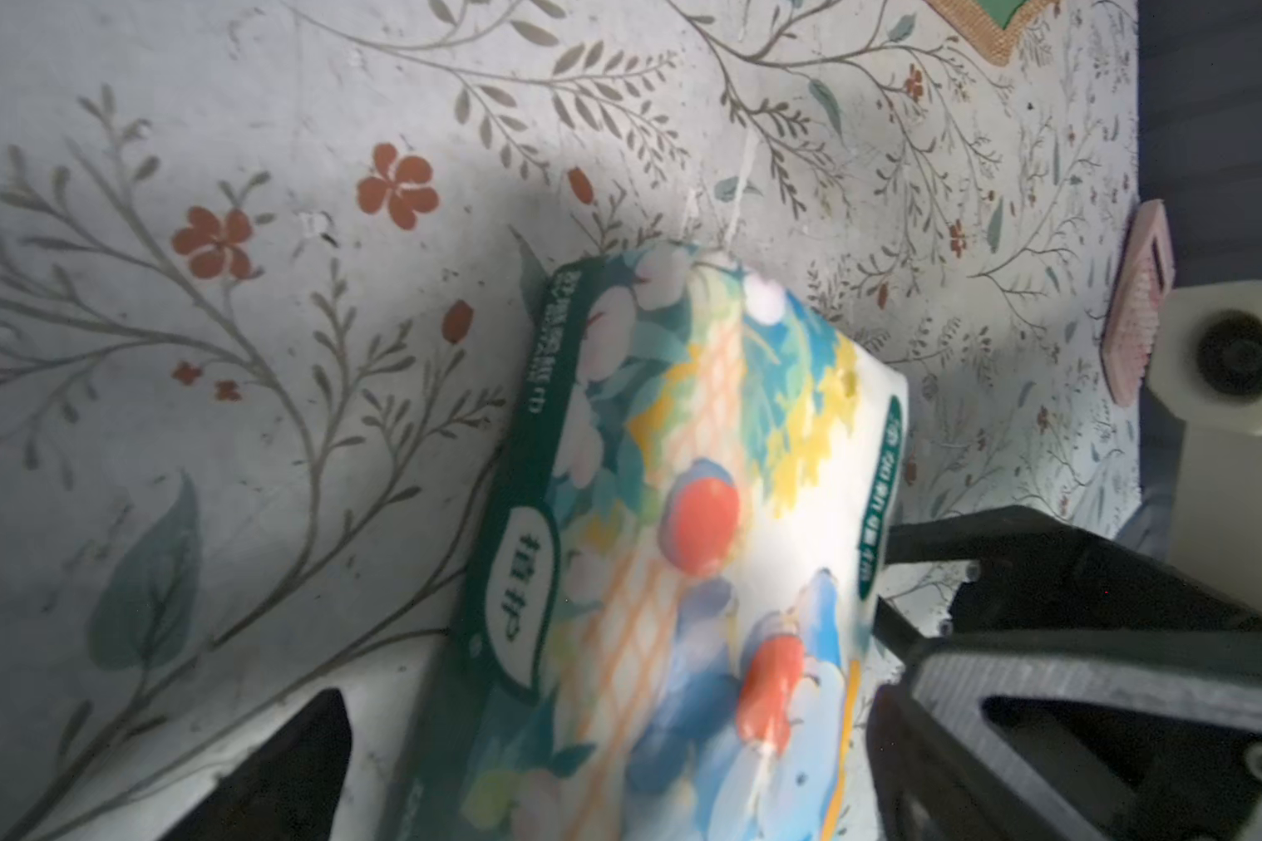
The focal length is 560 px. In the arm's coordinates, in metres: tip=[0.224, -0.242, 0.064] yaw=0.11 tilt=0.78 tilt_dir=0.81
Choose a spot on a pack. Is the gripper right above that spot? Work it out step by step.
Pack: at (671, 539)
Spot straight below the gripper: (606, 714)
Error right in the image: about 0.011 m
Error up in the image: about 0.027 m
Image right, in the arm's axes = (cos(yaw), sin(yaw)) = (cos(0.11), sin(0.11)) = (0.994, 0.110)
Image up, in the arm's axes = (-sin(yaw), cos(yaw)) = (-0.110, 0.994)
Move = error right * image right + error up * image up = 0.011 * (0.994, 0.110) + 0.027 * (-0.110, 0.994) = (0.008, 0.028) m
Target = tip + move = (0.224, -0.242) + (0.008, 0.028) = (0.232, -0.214) m
Length of the move = sqrt(0.008^2 + 0.028^2) = 0.029 m
Lined up (within 0.02 m)? 0.029 >= 0.02, so no
